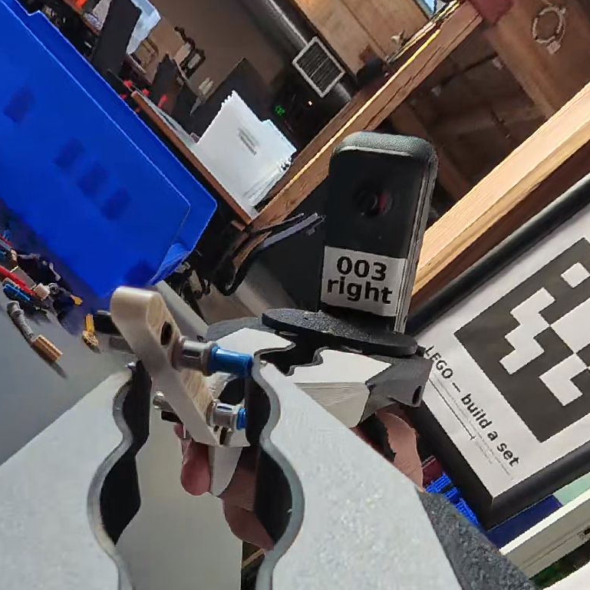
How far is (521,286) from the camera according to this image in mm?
705

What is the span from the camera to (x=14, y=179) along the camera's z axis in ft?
1.52

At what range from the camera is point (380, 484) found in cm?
9.7

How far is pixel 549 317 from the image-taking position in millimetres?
680

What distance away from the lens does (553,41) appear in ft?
18.37
